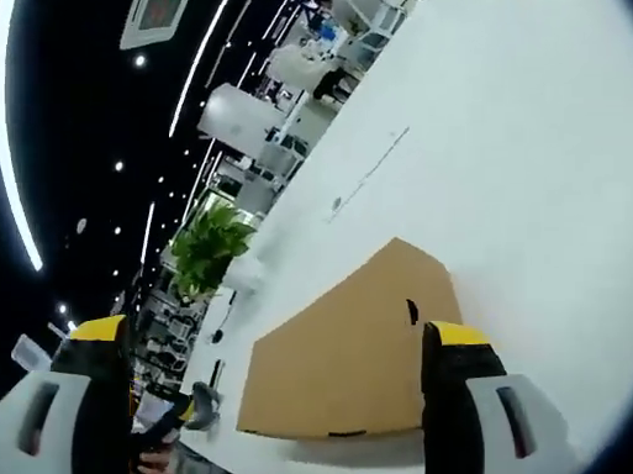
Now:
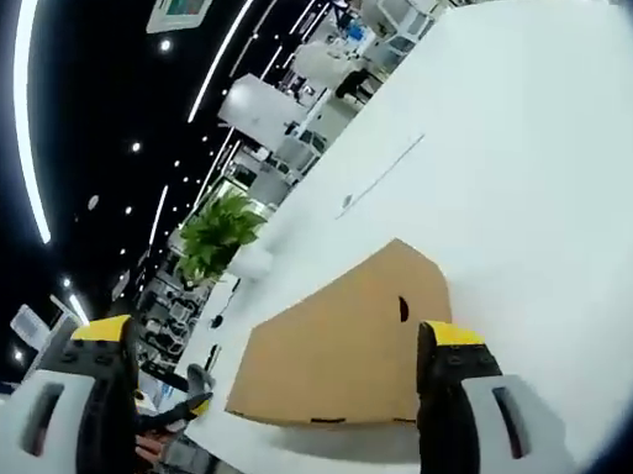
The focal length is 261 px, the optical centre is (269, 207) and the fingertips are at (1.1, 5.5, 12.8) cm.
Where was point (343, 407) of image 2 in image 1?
[352, 414]
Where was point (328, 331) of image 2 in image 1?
[334, 340]
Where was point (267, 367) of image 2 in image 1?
[273, 382]
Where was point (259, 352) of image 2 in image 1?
[265, 364]
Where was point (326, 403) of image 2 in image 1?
[336, 411]
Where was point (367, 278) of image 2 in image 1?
[370, 280]
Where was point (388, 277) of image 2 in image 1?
[391, 277]
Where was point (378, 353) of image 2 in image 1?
[385, 358]
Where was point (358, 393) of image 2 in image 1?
[366, 399]
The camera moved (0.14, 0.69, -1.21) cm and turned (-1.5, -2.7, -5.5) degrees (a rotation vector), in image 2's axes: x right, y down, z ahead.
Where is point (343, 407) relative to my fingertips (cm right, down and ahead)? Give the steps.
Same point in image 1: (352, 414)
Lens distortion: too large to triangulate
Estimated depth ≈ 13.6 cm
Right of the camera ≈ 5.1 cm
Down from the camera ≈ 13.8 cm
Offset = (right, down, depth) − fingertips = (5.1, 13.8, 13.6) − (1.1, 5.5, 12.8) = (4.0, 8.3, 0.8) cm
If I closed now, would that point be between the fingertips? no
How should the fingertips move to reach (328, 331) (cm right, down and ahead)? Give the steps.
Same point in image 1: (334, 340)
Lens distortion: too large to triangulate
Estimated depth ≈ 21.9 cm
Right of the camera ≈ 5.6 cm
Down from the camera ≈ 11.5 cm
Offset = (right, down, depth) − fingertips = (5.6, 11.5, 21.9) − (1.1, 5.5, 12.8) = (4.5, 6.0, 9.1) cm
If I closed now, would that point be between the fingertips? no
